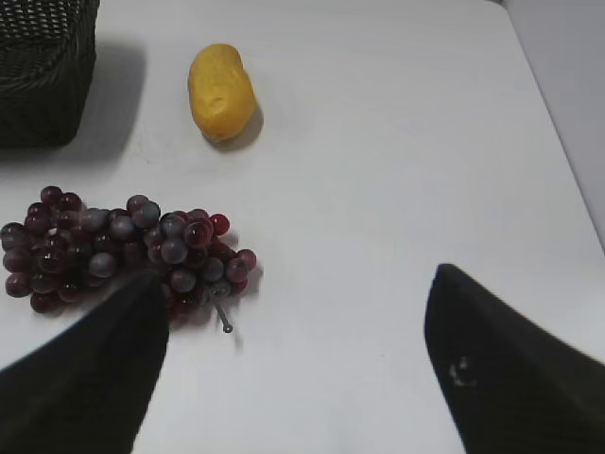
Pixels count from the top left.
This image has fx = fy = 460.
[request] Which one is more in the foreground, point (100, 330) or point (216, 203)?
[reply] point (100, 330)
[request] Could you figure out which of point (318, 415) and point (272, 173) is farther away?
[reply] point (272, 173)
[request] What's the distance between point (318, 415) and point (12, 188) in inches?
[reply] approximately 12.3in
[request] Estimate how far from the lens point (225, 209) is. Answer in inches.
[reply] approximately 15.2in
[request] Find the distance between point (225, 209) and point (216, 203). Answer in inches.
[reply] approximately 0.4in
